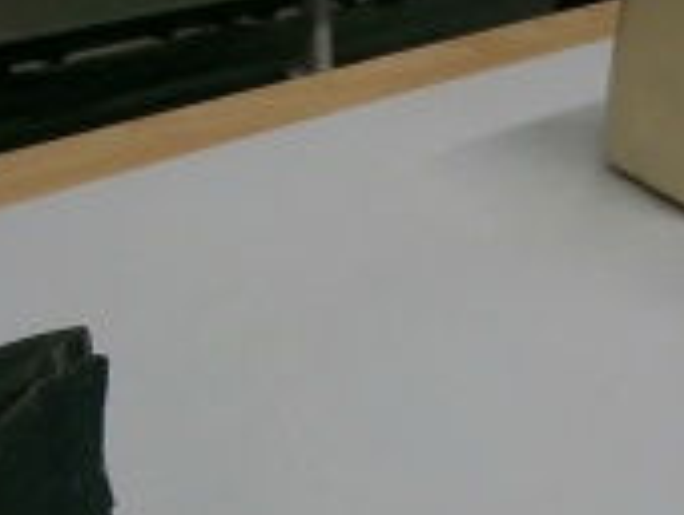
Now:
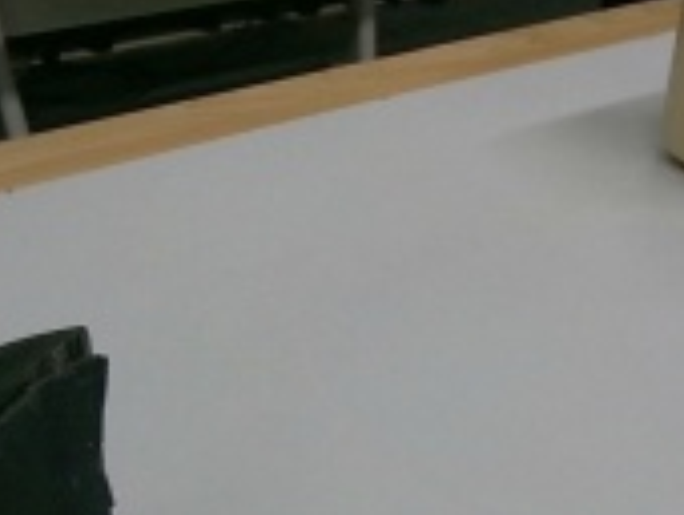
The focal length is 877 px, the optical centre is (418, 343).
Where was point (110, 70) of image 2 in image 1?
[63, 81]
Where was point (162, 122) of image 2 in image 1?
[103, 145]
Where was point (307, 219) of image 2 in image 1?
[247, 244]
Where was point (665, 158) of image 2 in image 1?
[609, 169]
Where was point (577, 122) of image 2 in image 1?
[521, 133]
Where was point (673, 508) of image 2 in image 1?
out of view
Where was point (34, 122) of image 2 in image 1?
out of view
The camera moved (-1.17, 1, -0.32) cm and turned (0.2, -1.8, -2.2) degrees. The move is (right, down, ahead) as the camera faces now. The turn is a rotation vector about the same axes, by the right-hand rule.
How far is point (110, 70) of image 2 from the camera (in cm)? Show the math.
Same point in image 1: (63, 81)
Lens distortion: small
With the camera's turn undone = (63, 81) rotated by (-0.2, 1.8, 2.2) degrees = (105, 75)
Disparity in x = 105 - 110 = -5 px, too small to triangulate
Depth by eye ≈ 204.6 cm
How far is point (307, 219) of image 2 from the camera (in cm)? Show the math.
Same point in image 1: (247, 244)
Lens distortion: small
With the camera's turn undone = (247, 244) rotated by (-0.2, 1.8, 2.2) degrees = (279, 242)
Disparity in x = 279 - 307 = -28 px
Pixels from centre = 279 - 418 = -139 px
Depth = (focal length × move right - pixels from centre × move ahead) / disparity = (877 × (-1.17) - (-139) × (-0.32)) / (-28) = (-1026.09 - 44.48) / (-28) = -1070.57 / (-28) = 38.2 cm
